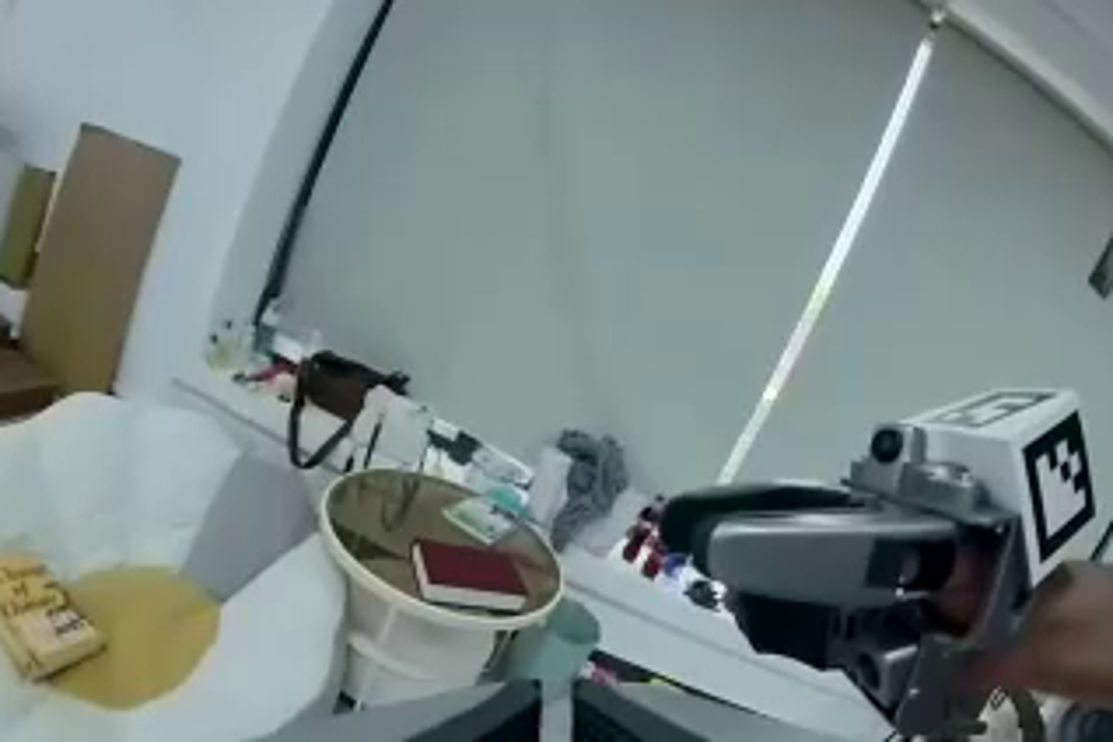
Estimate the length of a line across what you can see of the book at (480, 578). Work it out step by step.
Physical span ≈ 23.0 cm
Opposite edges: (414, 569), (525, 585)
Span in the image = √((525 − 414)² + (585 − 569)²) = 112 px
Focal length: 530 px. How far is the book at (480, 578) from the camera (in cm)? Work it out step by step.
Distance = focal length × physical span ÷ span in the image = 530 × 23.0 ÷ 112 = 108.8 cm
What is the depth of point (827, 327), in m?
1.559
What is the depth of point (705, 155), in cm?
150.3
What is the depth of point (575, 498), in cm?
155.6
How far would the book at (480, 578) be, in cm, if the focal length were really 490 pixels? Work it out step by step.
Distance = focal length × physical span ÷ span in the image = 490 × 23.0 ÷ 112 = 100.6 cm
